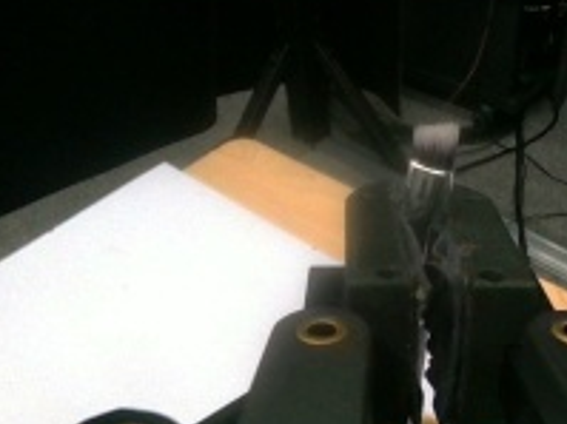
<question>distance camera the spot at pixel <386, 212>
Answer in meters. Just the number.</question>
<answer>0.098</answer>
<question>How far does the spot at pixel <12, 303> lie from the point of view of this shot (meters)? Just the number.</question>
<answer>0.502</answer>
<question>I want to know how far the spot at pixel <391, 268> is from the spot at pixel <166, 340>. Answer in meters. Just the number.</question>
<answer>0.395</answer>
<question>Which is farther out, the spot at pixel <377, 24> or the spot at pixel <166, 340>?</question>
<answer>spot at pixel <377, 24></answer>
<question>camera to the spot at pixel <360, 402> distance pls
Answer in meters. Just the number.</question>
<answer>0.060</answer>
<question>Depth comparison between the spot at pixel <391, 268> and the spot at pixel <374, 75>: which is farther?</question>
<answer>spot at pixel <374, 75></answer>
